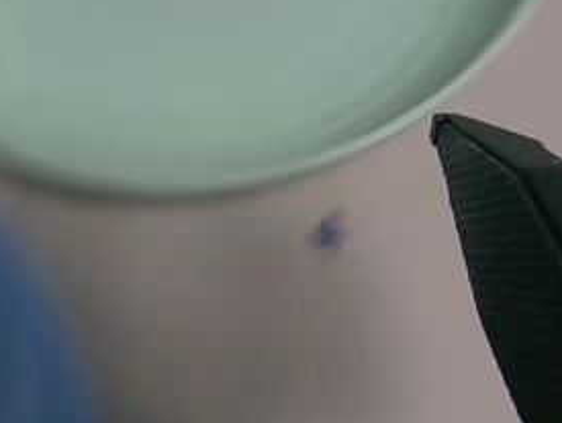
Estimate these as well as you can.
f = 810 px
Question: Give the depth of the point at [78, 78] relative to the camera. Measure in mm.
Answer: 223

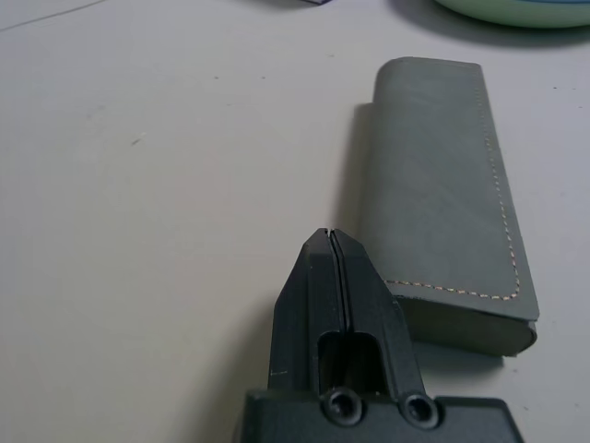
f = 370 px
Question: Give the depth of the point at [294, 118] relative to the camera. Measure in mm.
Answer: 224

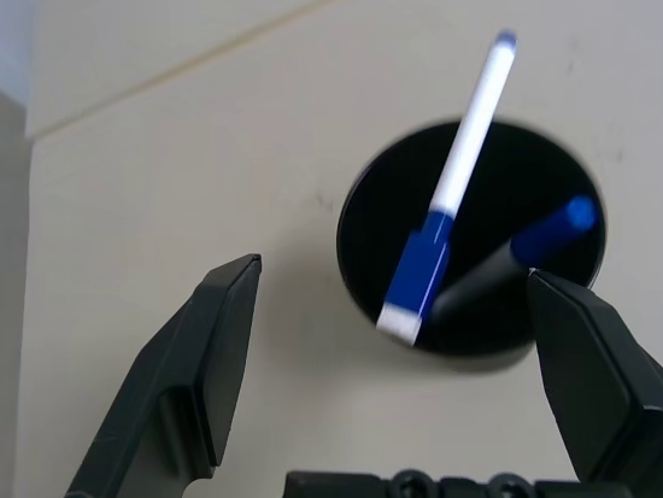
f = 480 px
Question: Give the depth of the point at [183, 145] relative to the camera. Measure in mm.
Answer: 392

